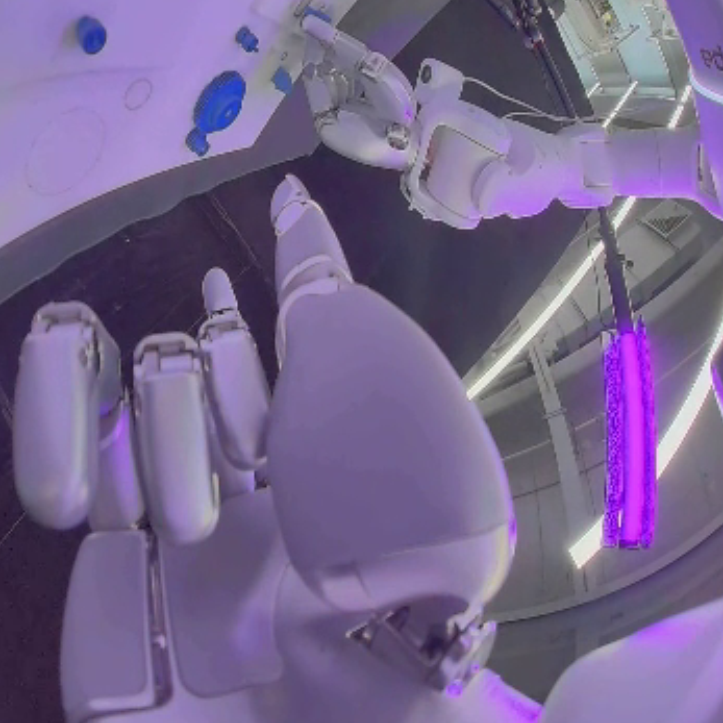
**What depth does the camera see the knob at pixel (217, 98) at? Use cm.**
18.6 cm

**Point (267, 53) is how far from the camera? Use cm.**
20.4 cm

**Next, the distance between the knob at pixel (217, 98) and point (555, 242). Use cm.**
153.4 cm

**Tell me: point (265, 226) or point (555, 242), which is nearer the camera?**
Point (265, 226)

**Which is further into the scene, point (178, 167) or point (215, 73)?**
Point (178, 167)

